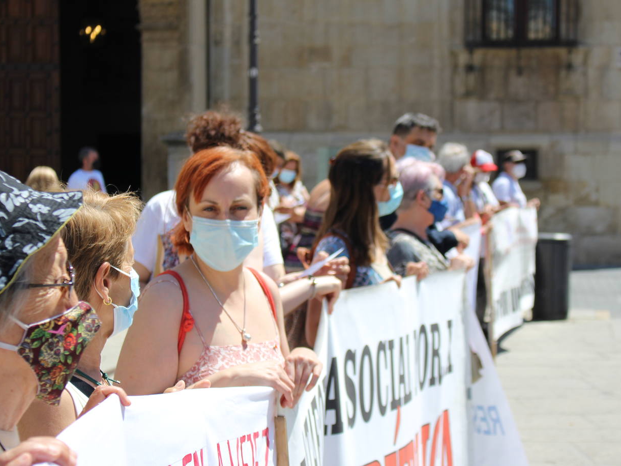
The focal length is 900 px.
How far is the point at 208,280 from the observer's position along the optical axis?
117 inches

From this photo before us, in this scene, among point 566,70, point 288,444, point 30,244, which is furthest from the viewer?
point 566,70

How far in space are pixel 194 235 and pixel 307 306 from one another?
2.85 feet

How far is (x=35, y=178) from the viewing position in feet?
23.1

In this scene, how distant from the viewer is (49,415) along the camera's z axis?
2.13m

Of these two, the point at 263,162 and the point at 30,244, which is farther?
the point at 263,162

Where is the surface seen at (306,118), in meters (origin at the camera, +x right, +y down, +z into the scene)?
(-0.07, -1.96, 15.33)

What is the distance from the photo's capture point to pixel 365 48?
1526 centimetres

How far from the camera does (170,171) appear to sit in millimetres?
15055

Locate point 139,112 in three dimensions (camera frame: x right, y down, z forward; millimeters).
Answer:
(-4687, -3289, 24421)

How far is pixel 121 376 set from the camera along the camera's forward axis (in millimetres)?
2672

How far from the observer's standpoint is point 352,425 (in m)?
3.36

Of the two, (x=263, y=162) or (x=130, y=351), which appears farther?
(x=263, y=162)

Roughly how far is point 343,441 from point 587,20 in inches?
530

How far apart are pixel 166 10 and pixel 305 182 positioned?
12.6 feet

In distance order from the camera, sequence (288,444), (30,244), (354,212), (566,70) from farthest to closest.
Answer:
(566,70) > (354,212) > (288,444) > (30,244)

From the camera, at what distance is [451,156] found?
785cm

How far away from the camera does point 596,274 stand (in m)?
14.1

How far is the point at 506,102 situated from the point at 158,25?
610 centimetres

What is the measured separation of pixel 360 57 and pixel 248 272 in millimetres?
12534

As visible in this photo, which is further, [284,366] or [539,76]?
[539,76]

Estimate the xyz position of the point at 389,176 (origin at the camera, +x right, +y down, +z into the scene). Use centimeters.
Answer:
(39, -28, 446)

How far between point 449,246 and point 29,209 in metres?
4.00
